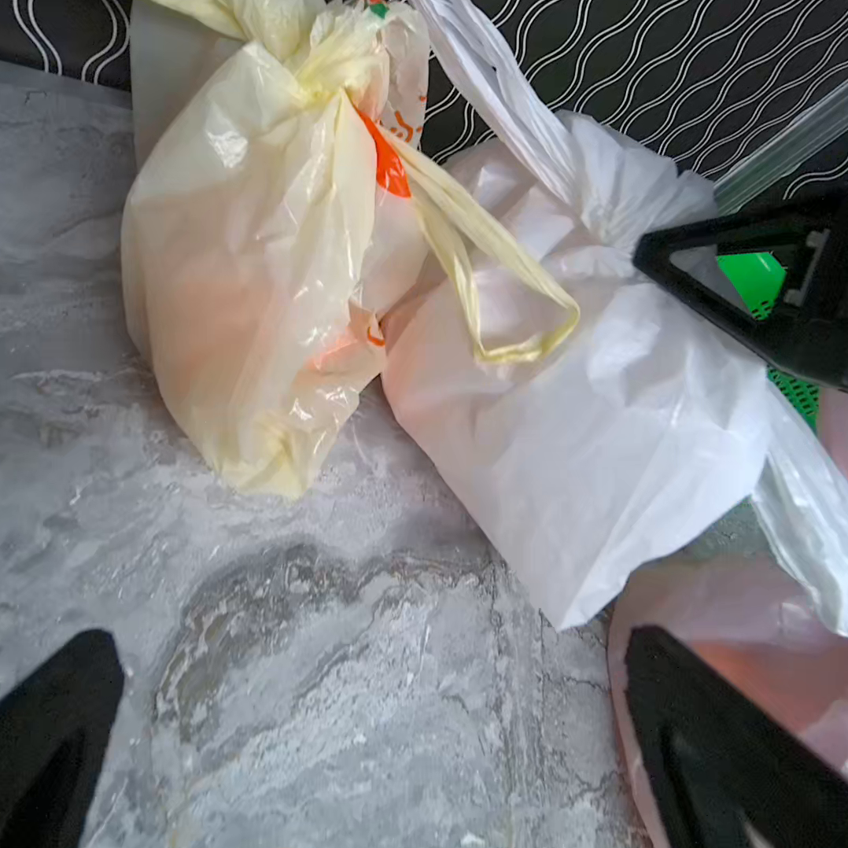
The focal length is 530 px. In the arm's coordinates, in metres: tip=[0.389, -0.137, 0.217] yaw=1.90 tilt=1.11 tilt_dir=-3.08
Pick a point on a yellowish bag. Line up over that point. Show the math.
Yellowish bag: at (252, 228)
Where the gripper would land: (176, 705)
Offset right in the picture ~ -0.024 m (measured in the arm's xy plane; from this camera angle, the point appears right of the landing spot)
Offset up in the picture ~ 0.154 m
Picture right, in the arm's axes = (cos(yaw), sin(yaw)) = (cos(1.90), sin(1.90)) = (-0.323, 0.946)
Picture up, in the arm's axes = (-sin(yaw), cos(yaw)) = (-0.946, -0.323)
Move = offset right * picture right + offset up * picture up = -0.024 * (-0.323, 0.946) + 0.154 * (-0.946, -0.323) = (-0.138, -0.072) m
Target = tip + move = (0.389, -0.137) + (-0.138, -0.072) = (0.251, -0.209) m
Distance to move = sqrt((-0.138)**2 + (-0.072)**2) = 0.156 m
Lined up before the move (within 0.02 m)? 0.156 >= 0.02, so no
